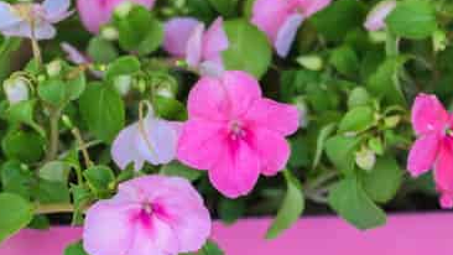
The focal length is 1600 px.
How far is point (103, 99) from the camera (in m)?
0.507
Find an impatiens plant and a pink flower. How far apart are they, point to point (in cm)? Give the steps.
Impatiens plant: pixel (275, 98), depth ≈ 57.1 cm
Pink flower: pixel (147, 223), depth ≈ 48.6 cm
Gap across the image ≈ 6.3 cm
Depth gap = 57.1 - 48.6 = 8.5 cm
Straight-line distance = √(gap across the image² + depth gap²) = √(6.3² + 8.5²) = 10.6 cm
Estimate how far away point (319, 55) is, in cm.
56.1
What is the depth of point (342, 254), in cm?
55.4
